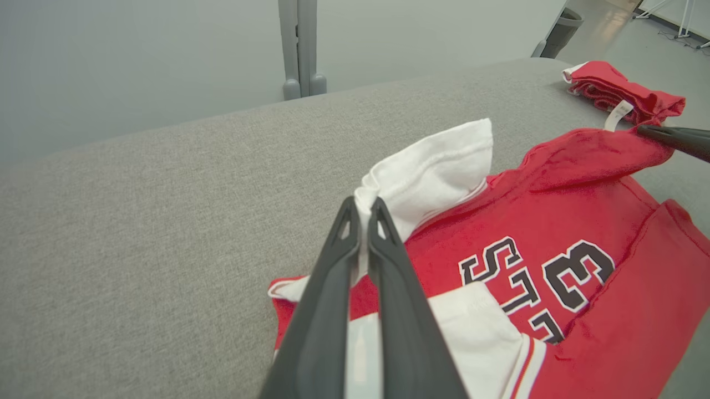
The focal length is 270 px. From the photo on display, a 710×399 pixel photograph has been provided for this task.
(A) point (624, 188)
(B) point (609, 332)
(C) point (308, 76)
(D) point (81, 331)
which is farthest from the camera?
(C) point (308, 76)

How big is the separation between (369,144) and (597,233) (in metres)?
0.242

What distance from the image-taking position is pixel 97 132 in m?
0.485

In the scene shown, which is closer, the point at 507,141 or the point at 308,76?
the point at 507,141

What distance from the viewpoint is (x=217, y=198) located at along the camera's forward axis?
0.235 meters

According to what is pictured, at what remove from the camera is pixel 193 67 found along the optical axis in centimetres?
49.7

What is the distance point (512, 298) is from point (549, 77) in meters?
0.466

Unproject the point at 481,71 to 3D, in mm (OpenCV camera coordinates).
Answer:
(224, -212, 475)

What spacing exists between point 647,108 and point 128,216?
2.113 ft

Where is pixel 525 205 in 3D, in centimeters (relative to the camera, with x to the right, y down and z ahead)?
(16.8, 1.5, 26.4)

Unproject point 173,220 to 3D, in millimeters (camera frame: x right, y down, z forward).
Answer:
(-149, 25, 217)

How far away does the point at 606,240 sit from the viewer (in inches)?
9.85

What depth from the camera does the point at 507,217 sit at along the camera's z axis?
0.254 meters

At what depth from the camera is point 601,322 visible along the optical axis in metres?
0.199

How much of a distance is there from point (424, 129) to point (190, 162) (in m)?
0.258

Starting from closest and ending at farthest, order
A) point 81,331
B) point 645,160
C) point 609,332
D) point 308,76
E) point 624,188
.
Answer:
point 81,331 → point 609,332 → point 645,160 → point 624,188 → point 308,76

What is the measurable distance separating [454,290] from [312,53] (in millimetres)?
577

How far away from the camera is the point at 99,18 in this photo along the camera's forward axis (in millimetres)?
379

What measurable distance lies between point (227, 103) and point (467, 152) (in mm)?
579

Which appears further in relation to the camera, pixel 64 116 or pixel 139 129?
pixel 139 129

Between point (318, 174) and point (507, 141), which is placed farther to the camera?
point (507, 141)

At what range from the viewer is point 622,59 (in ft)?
5.801

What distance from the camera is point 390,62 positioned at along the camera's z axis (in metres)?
0.720
